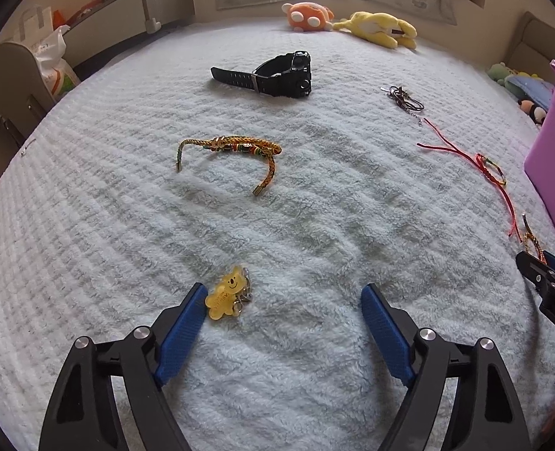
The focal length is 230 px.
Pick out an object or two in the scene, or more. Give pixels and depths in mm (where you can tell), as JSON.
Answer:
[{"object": "black watch", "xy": [281, 75], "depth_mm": 195}, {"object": "open braided bracelet", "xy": [229, 146]}, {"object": "small yellow bear charm", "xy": [227, 295], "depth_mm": 102}, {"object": "fluffy white bedcover", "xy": [97, 238], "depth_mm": 126}]

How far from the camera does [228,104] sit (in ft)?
0.690

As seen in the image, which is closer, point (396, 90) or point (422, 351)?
point (422, 351)

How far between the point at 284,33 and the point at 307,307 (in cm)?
61.9

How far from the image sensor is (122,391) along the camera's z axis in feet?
0.245

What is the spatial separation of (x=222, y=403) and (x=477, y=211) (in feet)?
0.687

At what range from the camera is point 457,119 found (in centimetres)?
21.7

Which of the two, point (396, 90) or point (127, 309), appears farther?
point (396, 90)

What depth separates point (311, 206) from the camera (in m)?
0.134

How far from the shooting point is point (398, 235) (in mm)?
121

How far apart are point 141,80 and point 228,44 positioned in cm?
20.8

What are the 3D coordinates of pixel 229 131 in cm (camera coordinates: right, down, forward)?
(-4.1, -7.9, 18.2)

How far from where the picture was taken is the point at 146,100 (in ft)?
0.778

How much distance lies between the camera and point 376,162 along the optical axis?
153 millimetres

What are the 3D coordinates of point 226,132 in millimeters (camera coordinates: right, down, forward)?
(-44, -79, 182)

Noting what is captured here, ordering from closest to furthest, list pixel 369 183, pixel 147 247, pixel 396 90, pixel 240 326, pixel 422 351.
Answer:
pixel 422 351, pixel 240 326, pixel 147 247, pixel 369 183, pixel 396 90

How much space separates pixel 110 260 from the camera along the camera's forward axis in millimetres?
117

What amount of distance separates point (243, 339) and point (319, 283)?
0.045 m
